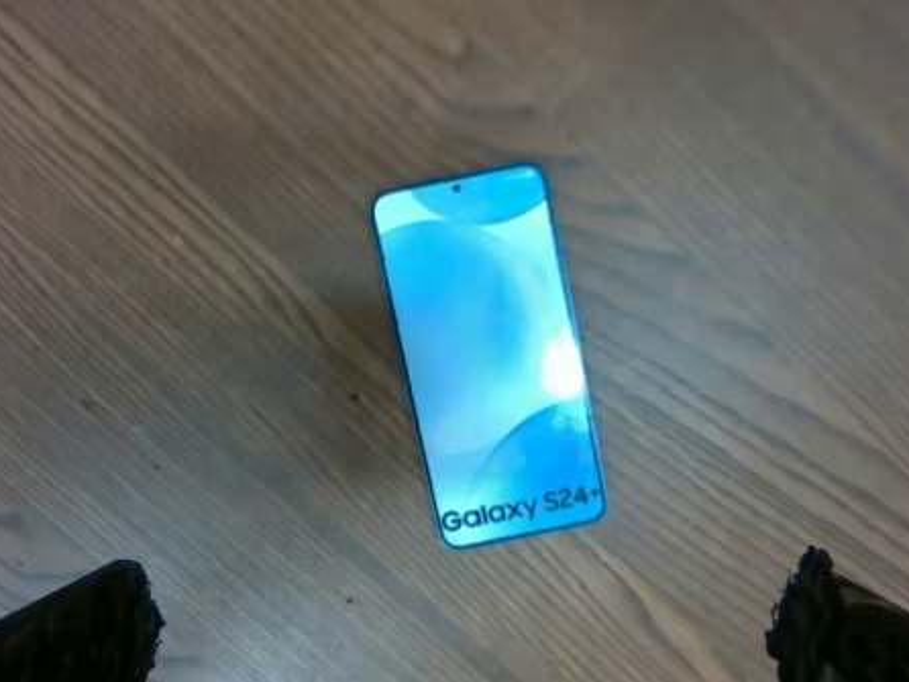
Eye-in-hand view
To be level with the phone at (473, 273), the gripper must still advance 19.4 cm.
